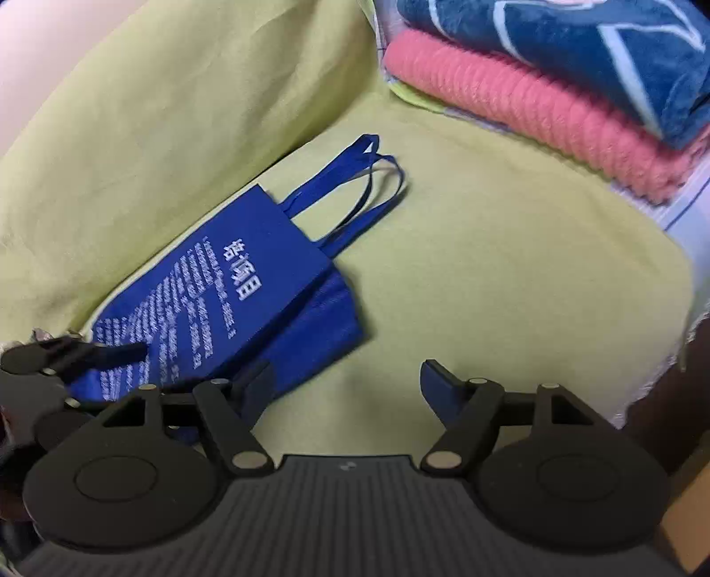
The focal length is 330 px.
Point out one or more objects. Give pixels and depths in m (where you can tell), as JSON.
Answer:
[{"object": "pink knit", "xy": [532, 116], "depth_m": 0.258}, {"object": "dark blue towel", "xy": [577, 48]}]

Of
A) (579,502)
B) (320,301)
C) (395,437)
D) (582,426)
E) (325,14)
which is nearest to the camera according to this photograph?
(579,502)

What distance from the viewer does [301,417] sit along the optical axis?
0.225 m

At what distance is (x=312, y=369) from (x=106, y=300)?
71.4cm

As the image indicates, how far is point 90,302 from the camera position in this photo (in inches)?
25.70

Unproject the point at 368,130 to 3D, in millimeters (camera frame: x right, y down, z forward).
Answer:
(38, -284, 521)

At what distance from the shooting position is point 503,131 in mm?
338

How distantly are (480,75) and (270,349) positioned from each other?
38.1 cm

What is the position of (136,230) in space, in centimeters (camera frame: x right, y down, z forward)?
(-44.5, -13.5, 58.4)

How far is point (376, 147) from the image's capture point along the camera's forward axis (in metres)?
0.381

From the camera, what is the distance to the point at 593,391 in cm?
14.5

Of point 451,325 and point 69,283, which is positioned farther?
point 69,283

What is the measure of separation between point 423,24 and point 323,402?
21.44 inches

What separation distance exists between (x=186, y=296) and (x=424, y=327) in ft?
0.926

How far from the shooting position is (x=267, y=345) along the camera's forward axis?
264mm

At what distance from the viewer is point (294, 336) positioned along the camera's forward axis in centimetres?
25.5

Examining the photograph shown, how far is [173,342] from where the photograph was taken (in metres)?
0.309
